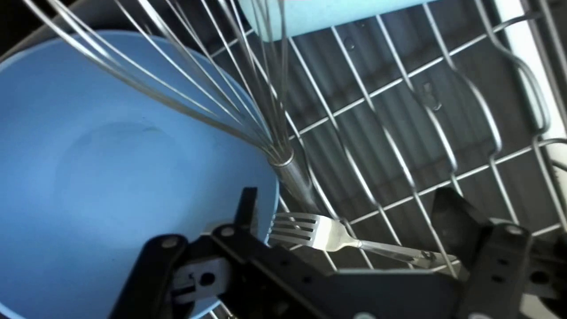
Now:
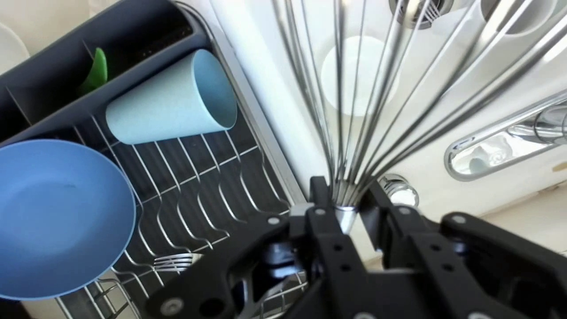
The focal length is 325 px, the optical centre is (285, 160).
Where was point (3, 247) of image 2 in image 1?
[62, 238]
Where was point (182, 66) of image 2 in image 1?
out of view
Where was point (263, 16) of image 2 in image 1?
out of view
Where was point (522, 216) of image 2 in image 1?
out of view
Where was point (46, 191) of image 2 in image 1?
[114, 137]
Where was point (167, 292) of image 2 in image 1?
on the gripper
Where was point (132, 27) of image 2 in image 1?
out of view
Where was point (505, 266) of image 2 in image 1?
on the gripper
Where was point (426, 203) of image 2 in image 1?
out of view
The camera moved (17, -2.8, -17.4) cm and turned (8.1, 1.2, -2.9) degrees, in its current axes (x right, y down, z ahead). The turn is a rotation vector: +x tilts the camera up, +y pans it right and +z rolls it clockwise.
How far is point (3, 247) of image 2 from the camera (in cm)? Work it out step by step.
Match in image 1: (62, 238)
Lens distortion: small
Corrected for the turn = (62, 238) rotated by (-8.1, -1.2, 2.9) degrees = (37, 278)
Shift in x = 37 - 3 = 34 px
Pixels from centre = 37 - 285 = -248 px
Depth = (focal length × move right - pixels from centre × move ahead) / shift = (325 × 17 - (-248) × (-17.4)) / 34 = (5525 - 4315.2) / 34 = 1209.8 / 34 = 35.6 cm
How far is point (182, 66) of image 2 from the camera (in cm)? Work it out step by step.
Match in image 1: out of view, so can't triangulate
Depth ≈ 32.3 cm
